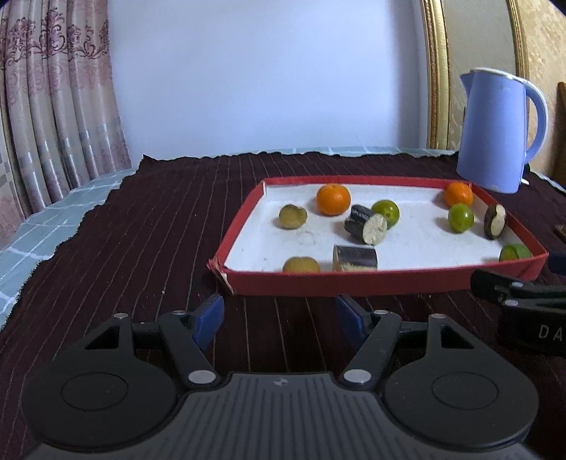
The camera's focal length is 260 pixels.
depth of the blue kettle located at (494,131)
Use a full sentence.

The estimated depth of the blue kettle located at (494,131) from the camera is 32.6cm.

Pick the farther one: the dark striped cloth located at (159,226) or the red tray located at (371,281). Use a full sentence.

Between the dark striped cloth located at (159,226) and the red tray located at (371,281), the more distant from the lens is the dark striped cloth.

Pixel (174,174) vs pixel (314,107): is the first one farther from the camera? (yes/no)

no

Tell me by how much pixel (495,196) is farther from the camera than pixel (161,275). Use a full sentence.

With pixel (161,275) set to zero depth, pixel (495,196) sits at 10.2cm.

